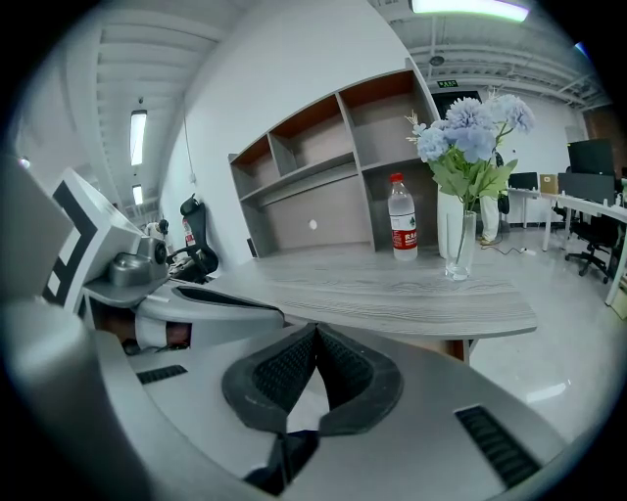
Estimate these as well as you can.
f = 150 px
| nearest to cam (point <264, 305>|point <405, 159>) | Point <264, 305>. |
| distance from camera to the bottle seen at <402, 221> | 332mm. |
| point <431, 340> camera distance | 155mm. |
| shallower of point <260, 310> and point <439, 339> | Point <260, 310>. |
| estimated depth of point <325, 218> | 678mm. |
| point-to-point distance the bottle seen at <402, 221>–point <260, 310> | 363mm. |
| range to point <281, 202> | 757mm. |
